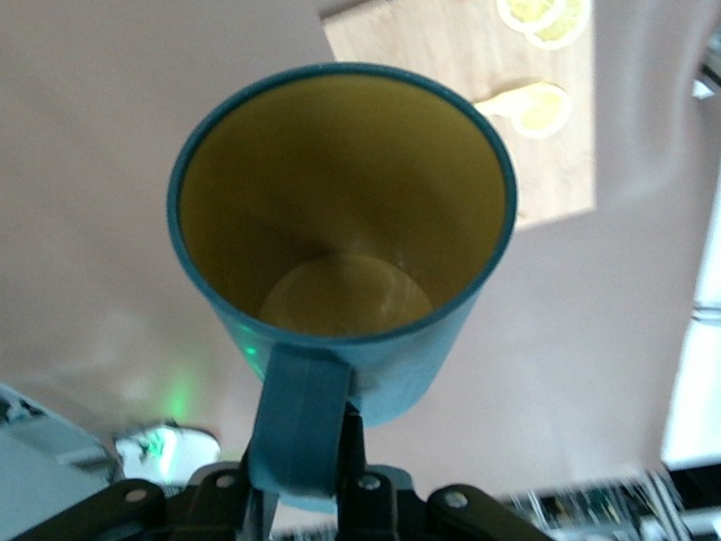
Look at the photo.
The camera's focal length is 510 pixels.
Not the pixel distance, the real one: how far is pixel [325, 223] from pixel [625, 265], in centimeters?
It's about 68.8 centimeters.

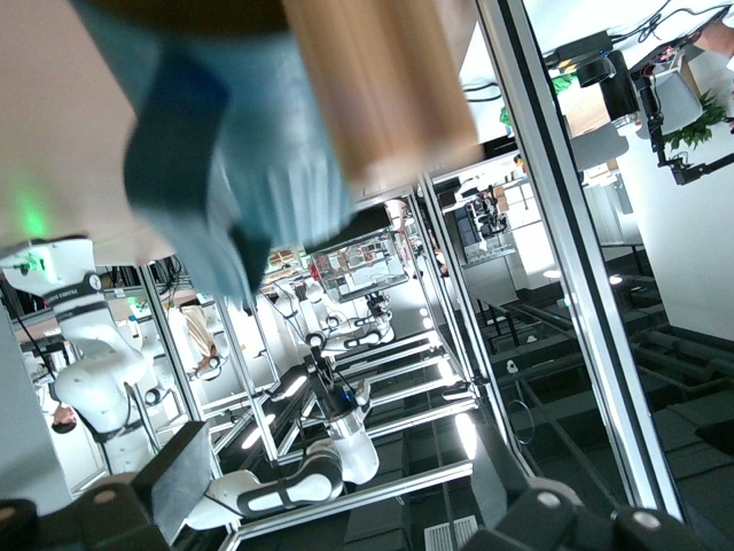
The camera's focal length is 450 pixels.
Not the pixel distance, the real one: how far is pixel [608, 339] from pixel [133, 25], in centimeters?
It's about 51.4 centimeters.

